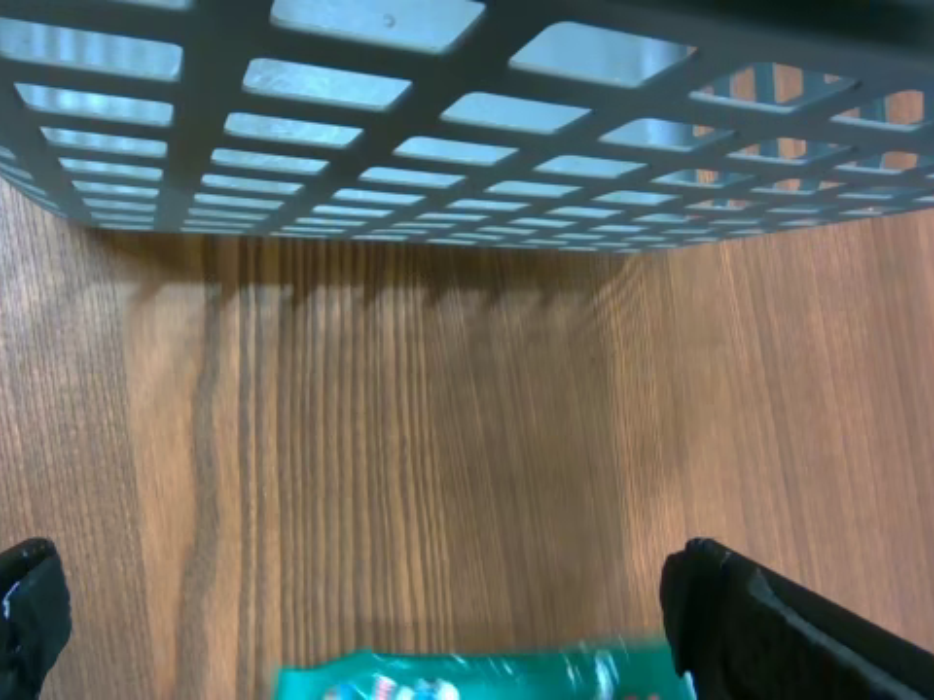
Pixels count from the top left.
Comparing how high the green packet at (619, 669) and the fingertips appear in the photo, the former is lower.
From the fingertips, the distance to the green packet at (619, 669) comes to 33.4cm.
